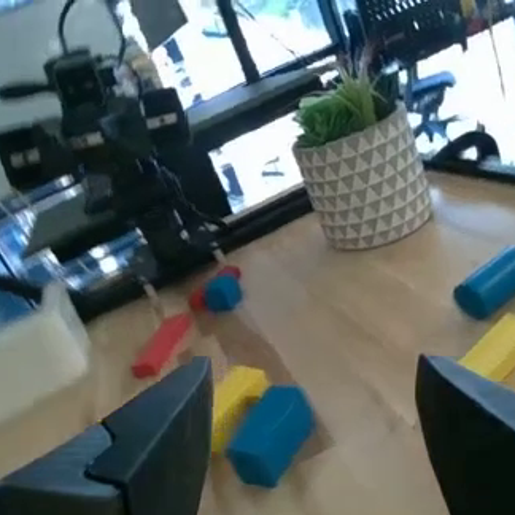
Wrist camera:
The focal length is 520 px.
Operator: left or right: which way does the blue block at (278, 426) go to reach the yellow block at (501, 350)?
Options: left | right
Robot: right
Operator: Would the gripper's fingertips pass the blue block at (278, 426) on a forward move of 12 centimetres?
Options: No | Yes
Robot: No
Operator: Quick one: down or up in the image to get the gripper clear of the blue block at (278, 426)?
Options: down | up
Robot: up
